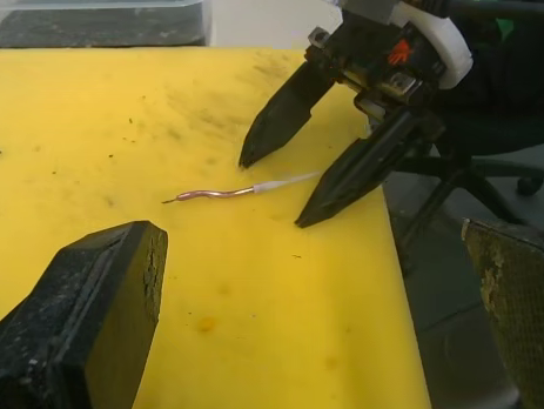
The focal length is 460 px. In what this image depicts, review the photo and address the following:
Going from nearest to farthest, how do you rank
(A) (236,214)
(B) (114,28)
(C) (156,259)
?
(C) (156,259) < (A) (236,214) < (B) (114,28)

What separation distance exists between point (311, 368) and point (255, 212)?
0.293 ft

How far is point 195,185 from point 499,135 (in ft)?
2.708

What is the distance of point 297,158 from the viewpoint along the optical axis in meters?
0.274

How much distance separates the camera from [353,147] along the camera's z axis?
0.754ft

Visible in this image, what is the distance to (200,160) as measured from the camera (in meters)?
0.272

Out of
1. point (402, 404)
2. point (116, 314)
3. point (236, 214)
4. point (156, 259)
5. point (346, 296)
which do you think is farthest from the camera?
point (236, 214)

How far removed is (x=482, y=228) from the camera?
0.097 metres

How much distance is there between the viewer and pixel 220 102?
0.320m

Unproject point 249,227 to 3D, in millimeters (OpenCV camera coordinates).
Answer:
(-11, 11, 232)

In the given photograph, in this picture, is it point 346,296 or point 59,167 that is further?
point 59,167

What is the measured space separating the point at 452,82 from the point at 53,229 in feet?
0.671

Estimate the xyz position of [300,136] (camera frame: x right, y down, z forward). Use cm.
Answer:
(1.8, -4.2, 28.9)

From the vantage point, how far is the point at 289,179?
0.260 m

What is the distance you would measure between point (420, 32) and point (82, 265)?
0.186m

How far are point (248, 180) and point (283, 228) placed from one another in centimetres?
4.2

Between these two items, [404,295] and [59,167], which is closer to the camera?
[404,295]

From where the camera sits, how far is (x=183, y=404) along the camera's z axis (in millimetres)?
166

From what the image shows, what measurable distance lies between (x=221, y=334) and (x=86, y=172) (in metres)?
0.133

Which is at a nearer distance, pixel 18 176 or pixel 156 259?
pixel 156 259

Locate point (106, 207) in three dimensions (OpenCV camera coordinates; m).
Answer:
(-0.086, 0.001, 0.241)

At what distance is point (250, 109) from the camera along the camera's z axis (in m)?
0.313

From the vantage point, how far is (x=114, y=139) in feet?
0.942
